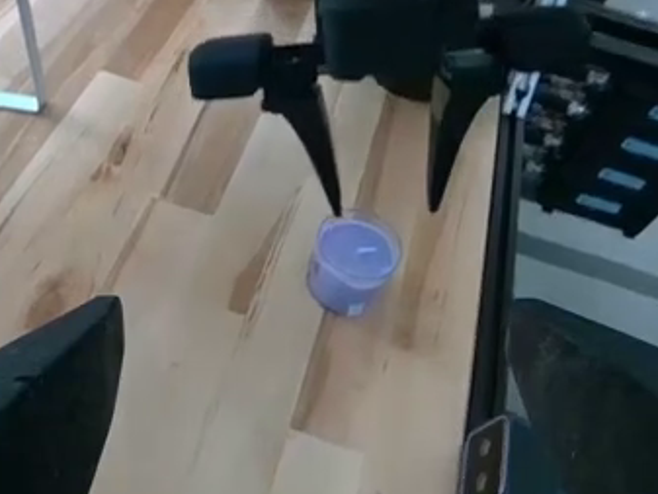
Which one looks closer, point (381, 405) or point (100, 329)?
point (100, 329)

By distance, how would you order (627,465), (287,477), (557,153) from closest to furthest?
(627,465) → (287,477) → (557,153)

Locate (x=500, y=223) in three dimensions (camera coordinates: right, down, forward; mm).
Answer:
(124, -18, 479)

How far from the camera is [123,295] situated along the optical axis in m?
0.374

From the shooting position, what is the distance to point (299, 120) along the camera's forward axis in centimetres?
32.2

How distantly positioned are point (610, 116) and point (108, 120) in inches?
19.13

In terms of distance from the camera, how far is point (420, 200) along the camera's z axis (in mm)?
474

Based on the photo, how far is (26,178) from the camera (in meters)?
0.407

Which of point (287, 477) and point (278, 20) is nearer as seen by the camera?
point (287, 477)

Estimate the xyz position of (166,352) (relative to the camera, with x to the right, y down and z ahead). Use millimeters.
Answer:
(-94, 61, 360)

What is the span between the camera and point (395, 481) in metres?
0.350

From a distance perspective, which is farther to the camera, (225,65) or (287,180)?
(287,180)

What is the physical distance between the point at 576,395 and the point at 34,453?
7.1 centimetres

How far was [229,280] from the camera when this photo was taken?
1.303 ft

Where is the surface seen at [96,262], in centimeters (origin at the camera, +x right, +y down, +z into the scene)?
(-14.6, 1.0, 38.3)

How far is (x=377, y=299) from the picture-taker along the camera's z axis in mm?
414

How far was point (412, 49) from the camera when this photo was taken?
252mm

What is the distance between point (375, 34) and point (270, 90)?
0.270 ft

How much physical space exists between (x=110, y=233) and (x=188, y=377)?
11.2cm

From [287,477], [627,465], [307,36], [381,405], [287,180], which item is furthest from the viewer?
[307,36]

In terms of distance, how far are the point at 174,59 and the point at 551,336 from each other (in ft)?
1.541

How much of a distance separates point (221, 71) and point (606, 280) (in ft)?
5.245

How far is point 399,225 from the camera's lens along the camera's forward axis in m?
0.455
